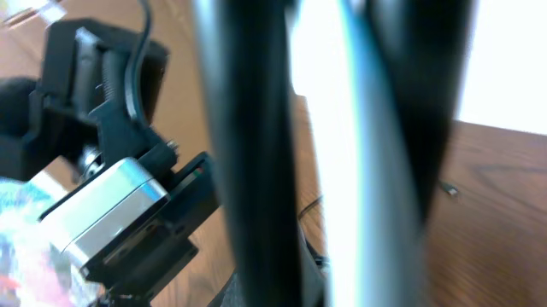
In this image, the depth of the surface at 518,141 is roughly forty-two centimetres.
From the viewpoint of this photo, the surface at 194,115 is ninety-three centimetres away.
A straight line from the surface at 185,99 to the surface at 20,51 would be forty-three centimetres long.
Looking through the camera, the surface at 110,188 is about thirteen centimetres away.
